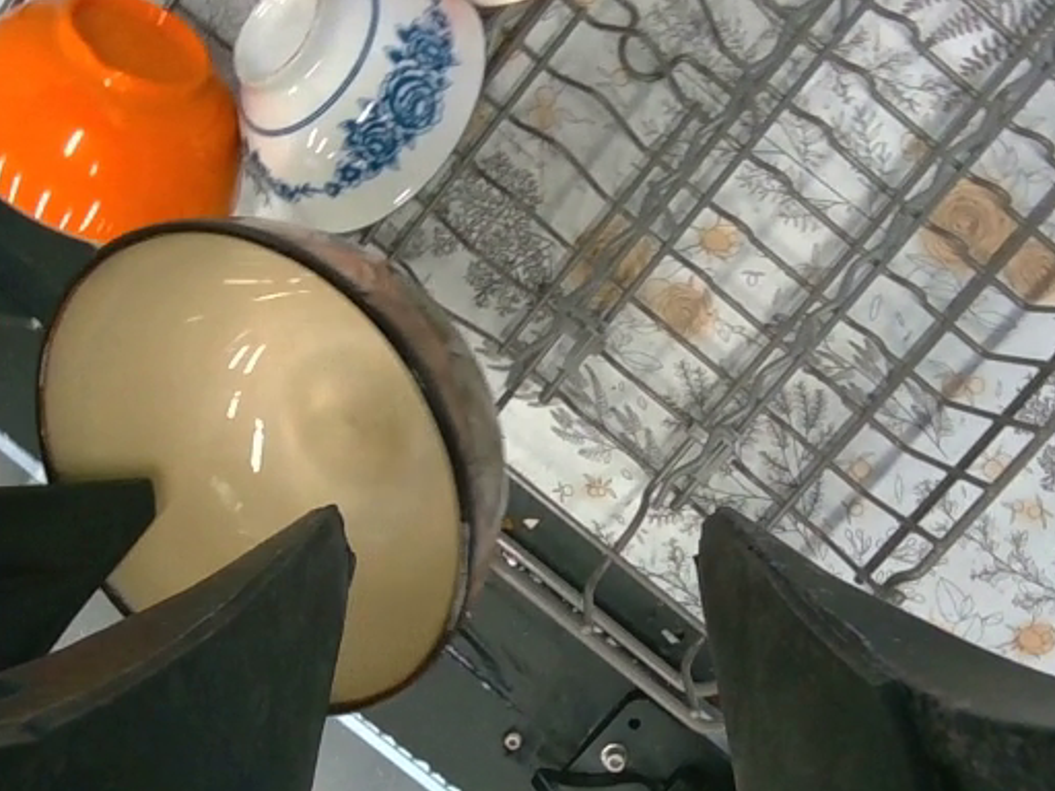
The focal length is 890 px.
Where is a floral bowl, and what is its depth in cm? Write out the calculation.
Position in the image: (361, 52)
Endpoints: (240, 97), (477, 97)
Size in pixels = 477 - 240 = 237 px
True size ≈ 9.4 cm
Depth = focal length × true size / size in pixels = 890 × 9.4 / 237 = 35.3 cm
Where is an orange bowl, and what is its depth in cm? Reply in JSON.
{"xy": [89, 110], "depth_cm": 32.7}
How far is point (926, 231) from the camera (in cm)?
42.5
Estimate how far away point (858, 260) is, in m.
0.425
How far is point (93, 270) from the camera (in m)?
0.215
